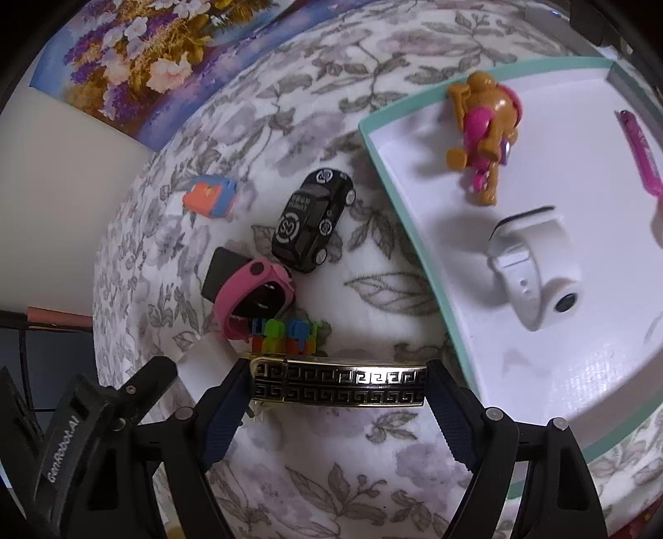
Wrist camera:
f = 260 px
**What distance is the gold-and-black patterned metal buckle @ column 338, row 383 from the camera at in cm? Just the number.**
10.4

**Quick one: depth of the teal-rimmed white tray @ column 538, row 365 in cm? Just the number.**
10.2

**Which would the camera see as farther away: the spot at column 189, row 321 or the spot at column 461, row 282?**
spot at column 189, row 321

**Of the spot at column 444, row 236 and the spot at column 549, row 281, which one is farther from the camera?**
spot at column 444, row 236

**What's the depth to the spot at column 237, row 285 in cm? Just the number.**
13.7

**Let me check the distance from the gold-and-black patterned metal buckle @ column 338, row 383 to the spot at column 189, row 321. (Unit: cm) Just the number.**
19.8

